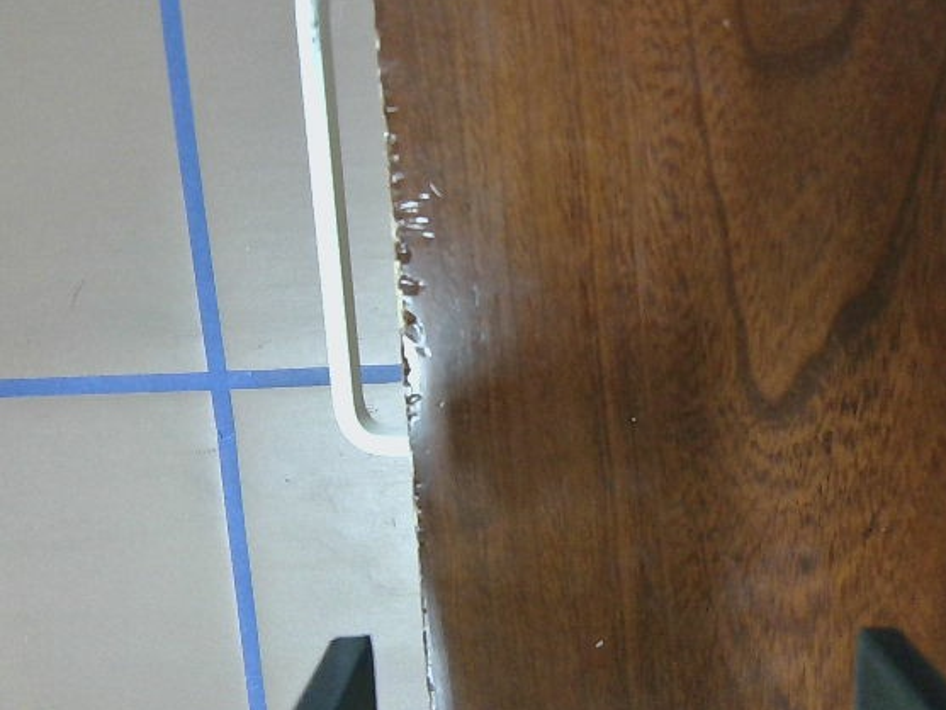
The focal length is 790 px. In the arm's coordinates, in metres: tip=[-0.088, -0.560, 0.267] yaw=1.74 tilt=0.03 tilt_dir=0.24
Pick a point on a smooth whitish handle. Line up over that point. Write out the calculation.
Smooth whitish handle: at (332, 211)
Spot straight below the gripper: (593, 542)
Offset right in the picture ≈ -0.081 m
Offset up in the picture ≈ 0.095 m
Picture right, in the arm's axes = (cos(yaw), sin(yaw)) = (cos(1.74), sin(1.74)) = (-0.168, 0.986)
Picture up, in the arm's axes = (-sin(yaw), cos(yaw)) = (-0.986, -0.168)
Move = offset right × picture right + offset up × picture up = -0.081 × (-0.168, 0.986) + 0.095 × (-0.986, -0.168) = (-0.080, -0.096) m
Goal = tip + move = (-0.088, -0.560) + (-0.080, -0.096) = (-0.168, -0.656) m
Distance to move = √((-0.080)² + (-0.096)²) = 0.125 m
Lined up to begin with (within 0.02 m)? 0.125 ≥ 0.02, so no
